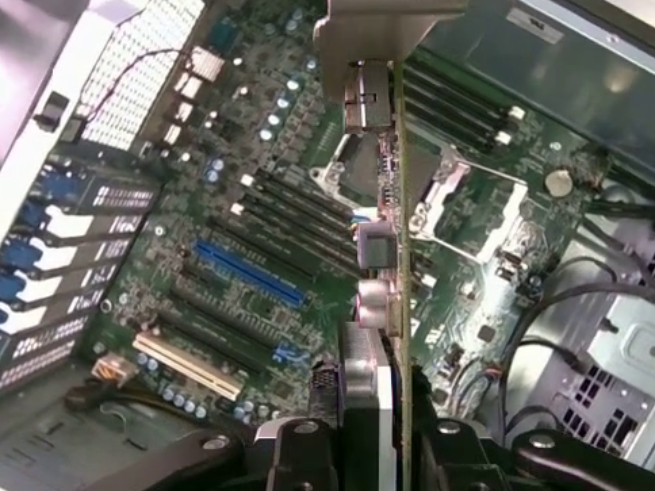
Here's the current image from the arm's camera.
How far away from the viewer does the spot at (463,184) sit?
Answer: About 15.3 in.
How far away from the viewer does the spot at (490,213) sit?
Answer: About 15.4 in.
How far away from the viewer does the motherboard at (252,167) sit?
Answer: About 15.6 in.
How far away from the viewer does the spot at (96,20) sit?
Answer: About 9.7 in.
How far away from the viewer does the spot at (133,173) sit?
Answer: About 14.1 in.
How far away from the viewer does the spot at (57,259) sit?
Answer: About 12.2 in.
